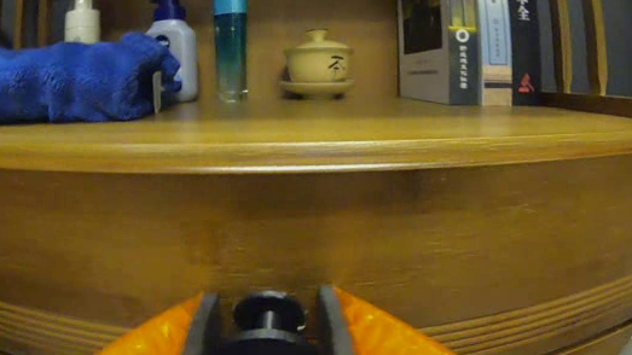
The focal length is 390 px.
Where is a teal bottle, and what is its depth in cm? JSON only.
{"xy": [230, 42], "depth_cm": 44.2}
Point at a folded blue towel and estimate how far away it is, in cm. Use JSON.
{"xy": [52, 81], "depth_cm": 23.7}
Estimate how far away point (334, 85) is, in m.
0.430
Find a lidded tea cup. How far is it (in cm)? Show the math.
Location: (318, 60)
Edges: (284, 63), (348, 63)
Span in the image = 348 - 284 = 64 px
Real span ≈ 7.4 cm
Distance = focal length * real span / span in the image = 390 * 7.4 / 64 = 45.1 cm
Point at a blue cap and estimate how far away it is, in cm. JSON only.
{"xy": [168, 7], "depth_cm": 45.0}
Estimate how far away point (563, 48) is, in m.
0.276
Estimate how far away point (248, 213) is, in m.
0.146
